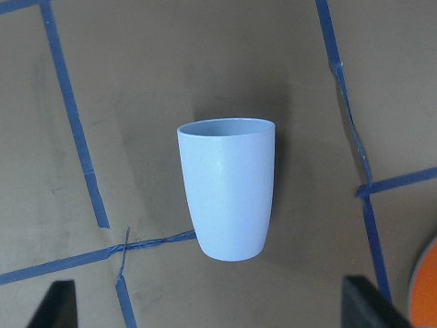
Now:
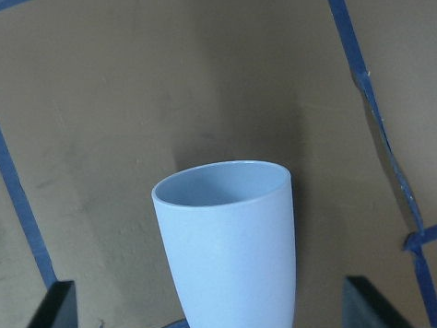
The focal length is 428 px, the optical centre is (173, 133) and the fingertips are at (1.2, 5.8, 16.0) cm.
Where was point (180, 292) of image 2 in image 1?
[190, 201]
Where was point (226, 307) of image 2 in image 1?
[223, 209]
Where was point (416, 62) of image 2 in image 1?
[377, 59]
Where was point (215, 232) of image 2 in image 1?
[219, 154]
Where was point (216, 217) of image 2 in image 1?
[221, 144]
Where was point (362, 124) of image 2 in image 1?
[333, 101]
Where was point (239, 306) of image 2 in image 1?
[231, 208]
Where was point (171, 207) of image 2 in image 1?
[191, 136]
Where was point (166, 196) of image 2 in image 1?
[187, 131]
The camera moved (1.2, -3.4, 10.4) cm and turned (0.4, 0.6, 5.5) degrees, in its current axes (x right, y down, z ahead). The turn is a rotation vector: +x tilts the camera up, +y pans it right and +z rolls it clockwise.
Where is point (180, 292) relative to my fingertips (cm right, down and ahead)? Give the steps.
In image 1: (190, 201)
Lens distortion: small
Without the rotation = (190, 201) rotated by (-0.4, -0.6, -5.5) degrees = (192, 202)
Disparity in y = 202 − 292 = -90 px
Pixels from centre = 202 − 133 = 69 px
Depth = (focal length × move down − pixels from centre × move ahead) ÷ disparity = (428 × (-3.4) − 69 × 10.4) ÷ (-90) = (-1455.2 − 717.6) ÷ (-90) = -2172.8 ÷ (-90) = 24.1 cm
Right of the camera = (x − centre x) × depth ÷ focal length = (180 − 173) × 24.1 ÷ 428 = 0.4 cm
Down from the camera = (y − centre y) × depth ÷ focal length = (292 − 133) × 24.1 ÷ 428 = 9.0 cm
From the fingertips = (right, down, depth) − fingertips = (0.4, 9.0, 24.1) − (1.2, 5.8, 16.0) = (-0.8, 3.2, 8.1) cm
Between the fingers? no
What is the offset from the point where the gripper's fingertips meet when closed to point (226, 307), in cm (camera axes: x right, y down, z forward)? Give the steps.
In image 1: (223, 209)
Lens distortion: small
Without the rotation = (223, 209) rotated by (-0.4, -0.6, -5.5) degrees = (226, 207)
Disparity in y = 207 − 307 = -100 px
Pixels from centre = 207 − 133 = 74 px
Depth = (focal length × move down − pixels from centre × move ahead) ÷ disparity = (428 × (-3.4) − 74 × 10.4) ÷ (-100) = (-1455.2 − 769.6) ÷ (-100) = -2224.8 ÷ (-100) = 22.2 cm
Right of the camera = (x − centre x) × depth ÷ focal length = (226 − 173) × 22.2 ÷ 428 = 2.7 cm
Down from the camera = (y − centre y) × depth ÷ focal length = (307 − 133) × 22.2 ÷ 428 = 9.0 cm
From the fingertips = (right, down, depth) − fingertips = (2.7, 9.0, 22.2) − (1.2, 5.8, 16.0) = (1.5, 3.2, 6.2) cm
Between the fingers? no
